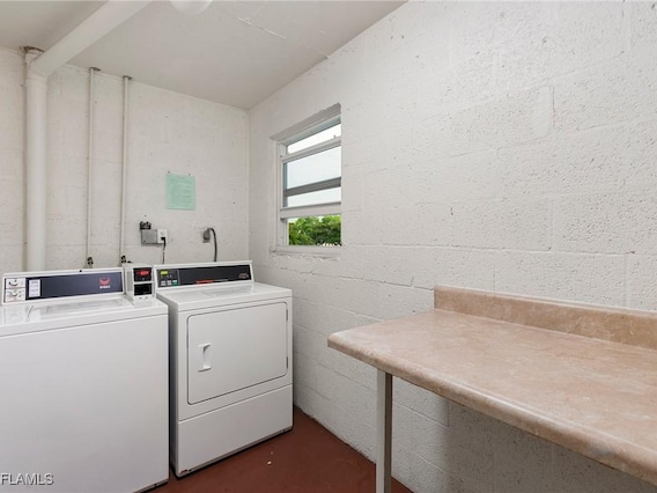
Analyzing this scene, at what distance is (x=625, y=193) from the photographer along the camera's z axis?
1.01 metres

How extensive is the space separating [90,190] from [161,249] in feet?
2.01

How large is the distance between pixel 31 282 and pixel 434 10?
98.2 inches

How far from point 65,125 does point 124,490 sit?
2.26 meters

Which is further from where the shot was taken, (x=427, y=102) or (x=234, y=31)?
(x=234, y=31)

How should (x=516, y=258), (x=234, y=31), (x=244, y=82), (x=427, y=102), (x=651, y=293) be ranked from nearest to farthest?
(x=651, y=293)
(x=516, y=258)
(x=427, y=102)
(x=234, y=31)
(x=244, y=82)

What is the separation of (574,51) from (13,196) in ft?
10.00

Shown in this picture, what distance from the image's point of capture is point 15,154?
2192 millimetres

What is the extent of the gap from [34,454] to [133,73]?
7.67ft

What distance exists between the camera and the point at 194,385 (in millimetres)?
1851

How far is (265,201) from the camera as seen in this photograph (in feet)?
9.43

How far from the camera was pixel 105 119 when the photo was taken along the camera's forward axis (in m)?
2.48

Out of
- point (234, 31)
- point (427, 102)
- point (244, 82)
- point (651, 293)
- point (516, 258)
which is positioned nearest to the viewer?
point (651, 293)

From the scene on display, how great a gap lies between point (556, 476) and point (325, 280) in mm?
1473

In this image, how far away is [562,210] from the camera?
45.3 inches

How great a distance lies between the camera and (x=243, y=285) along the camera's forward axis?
8.22 ft

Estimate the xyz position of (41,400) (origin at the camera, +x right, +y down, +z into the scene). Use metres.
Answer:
(-1.24, 0.67, 1.50)

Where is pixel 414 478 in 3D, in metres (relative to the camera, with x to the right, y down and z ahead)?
(0.43, 1.14, 1.62)

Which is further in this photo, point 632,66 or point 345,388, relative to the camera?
point 345,388

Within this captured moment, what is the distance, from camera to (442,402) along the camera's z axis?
1.50 metres

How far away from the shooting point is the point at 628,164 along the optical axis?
1.01 m

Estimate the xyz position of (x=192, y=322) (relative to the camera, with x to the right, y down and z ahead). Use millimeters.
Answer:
(-733, 411, 1839)

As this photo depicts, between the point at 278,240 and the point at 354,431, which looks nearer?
the point at 354,431
